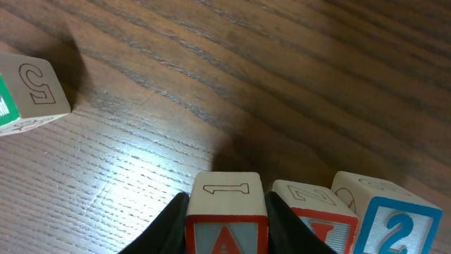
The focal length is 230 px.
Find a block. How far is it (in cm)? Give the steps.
Pixel: (226, 229)
Edges: (187, 213), (266, 213)
Size in pixels = 266 - 187 = 79 px
True size ~ 2.7 cm
Depth = focal length * true size / size in pixels = 230 * 2.7 / 79 = 7.9 cm
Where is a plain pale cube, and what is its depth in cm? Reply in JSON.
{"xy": [33, 101], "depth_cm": 9.8}
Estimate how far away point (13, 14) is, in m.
0.114
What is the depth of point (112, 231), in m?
0.129
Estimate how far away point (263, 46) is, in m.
0.114
